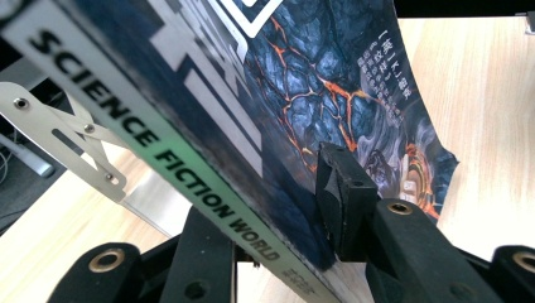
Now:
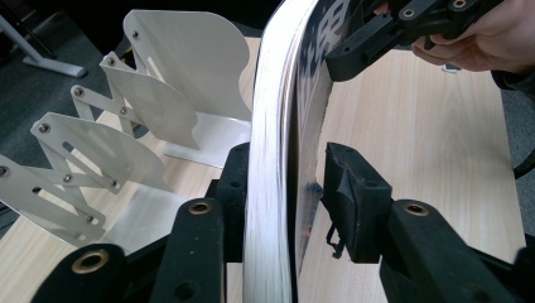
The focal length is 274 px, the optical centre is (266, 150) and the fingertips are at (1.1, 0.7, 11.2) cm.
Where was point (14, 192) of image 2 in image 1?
[32, 127]
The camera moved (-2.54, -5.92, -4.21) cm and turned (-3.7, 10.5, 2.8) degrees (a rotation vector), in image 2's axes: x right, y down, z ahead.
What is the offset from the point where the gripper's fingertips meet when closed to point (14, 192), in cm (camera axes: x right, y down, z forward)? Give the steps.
Match in image 1: (32, 127)
Lens distortion: small
Corrected for the turn = (32, 127) rotated by (3.7, -10.5, -2.8) degrees = (-76, 118)
Disparity in x = -76 − 14 = -90 px
Pixels from centre = -76 − 266 = -342 px
Depth = (focal length × move right − pixels from centre × move ahead) ÷ disparity = (274 × (-2.54) − (-342) × (-4.21)) ÷ (-90) = (-695.96 − 1439.82) ÷ (-90) = -2135.78 ÷ (-90) = 23.7 cm
Right of the camera ≈ -22.0 cm
Down from the camera ≈ 3.7 cm
From the fingertips = (right, down, depth) − fingertips = (-22.0, 3.7, 23.7) − (1.1, 0.7, 11.2) = (-23.1, 3.0, 12.5) cm
If I closed now, would that point be between the fingertips? no
